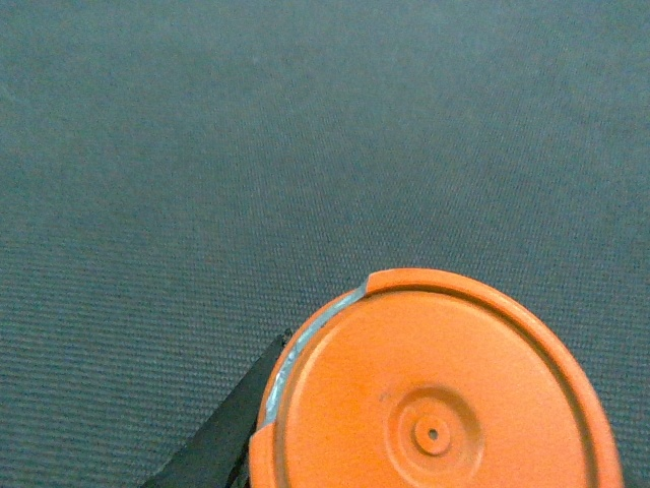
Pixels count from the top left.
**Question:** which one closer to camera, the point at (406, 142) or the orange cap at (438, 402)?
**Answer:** orange cap at (438, 402)

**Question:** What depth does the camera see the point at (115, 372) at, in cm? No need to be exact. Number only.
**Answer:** 15

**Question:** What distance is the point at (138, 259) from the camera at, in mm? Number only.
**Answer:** 179

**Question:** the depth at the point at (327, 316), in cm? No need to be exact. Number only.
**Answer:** 7

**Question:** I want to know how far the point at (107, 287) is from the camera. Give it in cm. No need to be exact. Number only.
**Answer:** 17

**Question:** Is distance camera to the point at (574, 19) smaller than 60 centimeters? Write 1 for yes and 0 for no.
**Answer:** 1

